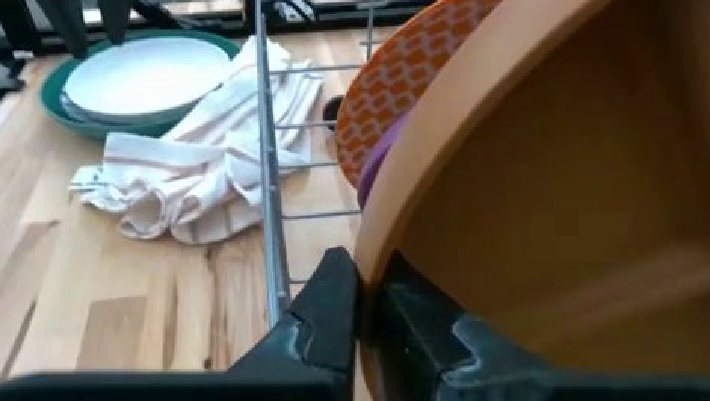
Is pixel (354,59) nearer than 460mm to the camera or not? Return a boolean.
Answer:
False
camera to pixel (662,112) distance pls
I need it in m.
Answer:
0.116m
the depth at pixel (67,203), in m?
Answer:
0.457m
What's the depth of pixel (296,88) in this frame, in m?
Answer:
0.580m
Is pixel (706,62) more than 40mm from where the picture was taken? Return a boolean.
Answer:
True
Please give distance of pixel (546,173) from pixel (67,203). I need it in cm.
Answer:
47.1cm
